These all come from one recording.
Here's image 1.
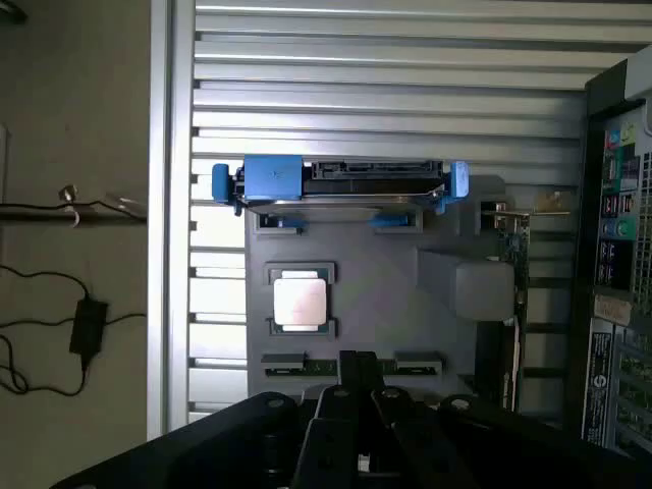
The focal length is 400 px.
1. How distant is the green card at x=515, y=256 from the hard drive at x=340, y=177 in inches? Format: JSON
{"result_in": 6.0}
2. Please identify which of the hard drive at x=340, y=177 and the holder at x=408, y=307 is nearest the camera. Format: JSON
{"result": "hard drive"}
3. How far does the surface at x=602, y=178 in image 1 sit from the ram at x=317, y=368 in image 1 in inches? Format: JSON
{"result_in": 10.8}
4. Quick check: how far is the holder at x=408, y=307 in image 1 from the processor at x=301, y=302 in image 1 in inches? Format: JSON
{"result_in": 3.5}
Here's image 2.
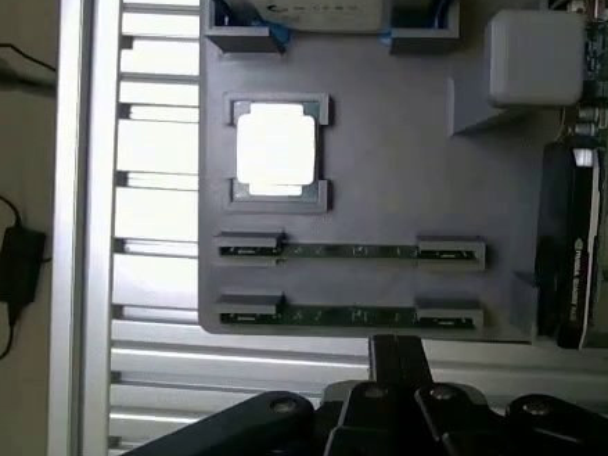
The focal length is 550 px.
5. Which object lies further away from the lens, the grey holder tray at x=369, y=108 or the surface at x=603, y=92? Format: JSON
{"result": "grey holder tray at x=369, y=108"}
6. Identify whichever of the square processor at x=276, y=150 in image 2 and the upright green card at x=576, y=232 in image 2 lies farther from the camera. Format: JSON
{"result": "square processor"}
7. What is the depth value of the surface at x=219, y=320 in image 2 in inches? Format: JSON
{"result_in": 11.9}
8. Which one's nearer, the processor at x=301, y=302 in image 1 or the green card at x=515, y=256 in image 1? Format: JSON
{"result": "green card"}
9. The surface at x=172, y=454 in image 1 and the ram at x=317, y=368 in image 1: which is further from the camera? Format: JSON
{"result": "ram at x=317, y=368 in image 1"}
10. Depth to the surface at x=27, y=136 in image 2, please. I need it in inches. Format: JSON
{"result_in": 48.9}
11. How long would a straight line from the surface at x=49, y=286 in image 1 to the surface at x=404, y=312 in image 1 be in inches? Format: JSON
{"result_in": 50.5}
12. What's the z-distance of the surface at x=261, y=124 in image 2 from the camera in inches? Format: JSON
{"result_in": 11.6}
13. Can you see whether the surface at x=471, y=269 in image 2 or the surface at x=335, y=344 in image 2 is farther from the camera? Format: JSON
{"result": "surface at x=335, y=344 in image 2"}
